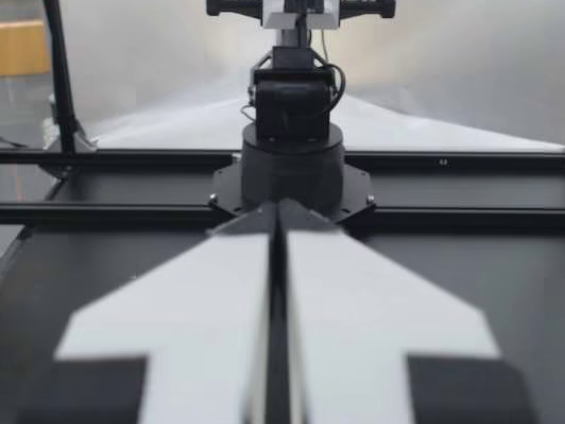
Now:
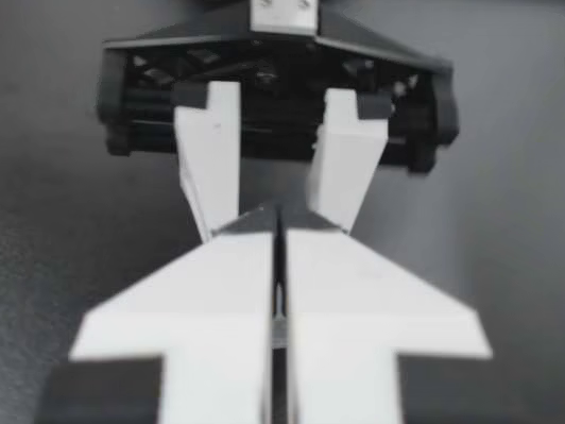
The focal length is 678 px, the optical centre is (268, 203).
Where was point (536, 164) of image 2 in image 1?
[509, 319]
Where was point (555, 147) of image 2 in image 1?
[522, 307]
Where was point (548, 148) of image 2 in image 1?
[517, 308]
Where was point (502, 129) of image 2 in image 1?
[483, 299]
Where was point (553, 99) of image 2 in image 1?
[518, 276]
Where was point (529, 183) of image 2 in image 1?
[504, 332]
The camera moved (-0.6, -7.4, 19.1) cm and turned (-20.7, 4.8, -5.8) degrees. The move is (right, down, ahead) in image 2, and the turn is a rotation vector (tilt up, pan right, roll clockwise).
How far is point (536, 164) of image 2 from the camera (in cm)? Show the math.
Same point in image 1: (509, 319)
Lens distortion: small
Without the rotation = (509, 319) rotated by (20.7, -4.8, 5.8) degrees = (446, 92)
Shift in x = 446 − 536 = -90 px
Pixels from centre = 446 − 268 = 178 px
Depth = (focal length × move right − pixels from centre × move ahead) / shift = (678 × (-0.6) − 178 × 19.1) / (-90) = (-406.8 − 3399.8) / (-90) = -3806.6 / (-90) = 42.3 cm
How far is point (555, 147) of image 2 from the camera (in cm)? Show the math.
Same point in image 1: (522, 307)
Lens distortion: small
Without the rotation = (522, 307) rotated by (20.7, -4.8, 5.8) degrees = (460, 82)
Shift in x = 460 − 555 = -95 px
Pixels from centre = 460 − 268 = 192 px
Depth = (focal length × move right − pixels from centre × move ahead) / shift = (678 × (-0.6) − 192 × 19.1) / (-95) = (-406.8 − 3667.2) / (-95) = -4074 / (-95) = 42.9 cm
